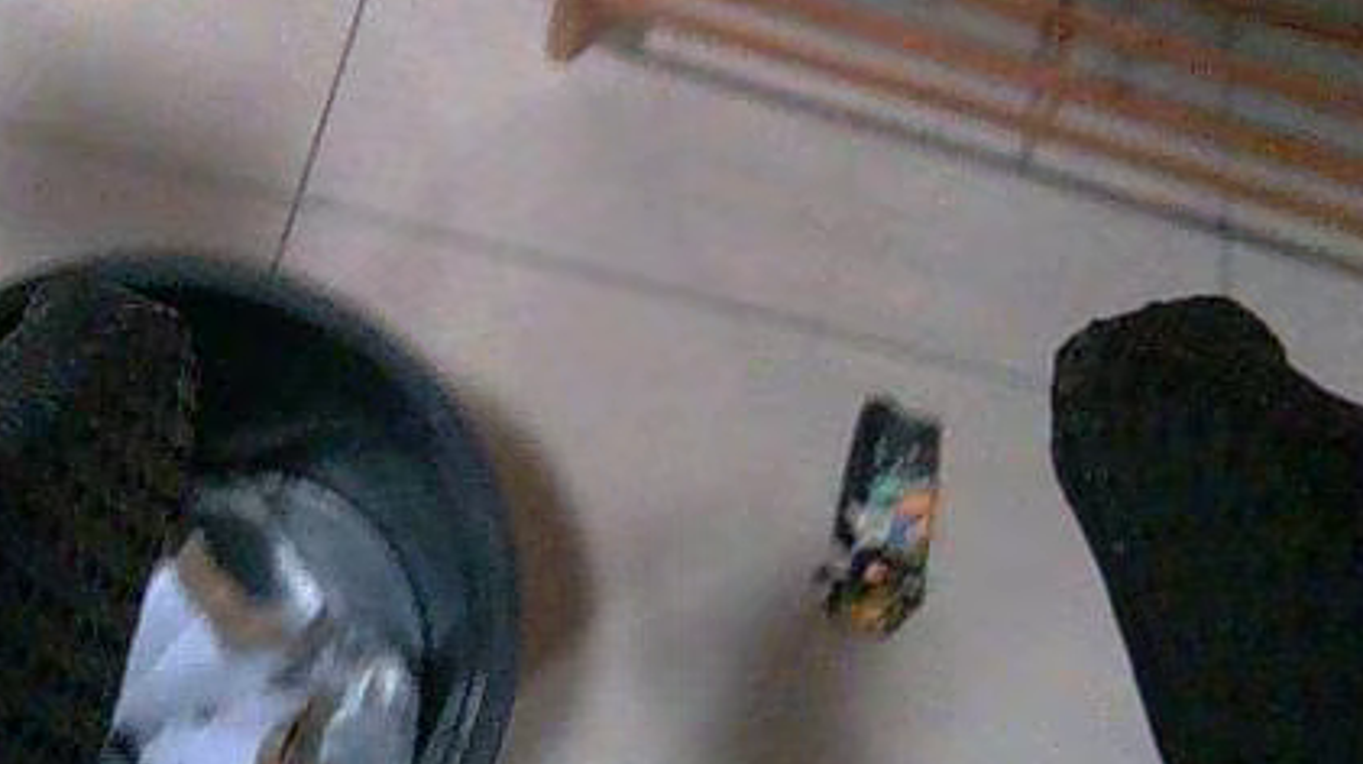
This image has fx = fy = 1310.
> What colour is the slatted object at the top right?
Orange-brown
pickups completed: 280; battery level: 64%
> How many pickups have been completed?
280 pickups have been completed.
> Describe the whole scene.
A pale tiled floor is seen from above, with a round dark bin holding some crumpled white and brown material at the lower left. A small colourful wrapper-like item is to the right of it, and an orange-brown slatted object is at the top right. Two dark gripper fingers come into view at the left and right edges.
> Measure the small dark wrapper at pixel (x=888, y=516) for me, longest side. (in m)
0.116
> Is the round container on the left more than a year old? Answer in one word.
Unknown
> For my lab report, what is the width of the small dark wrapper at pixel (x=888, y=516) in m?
0.048
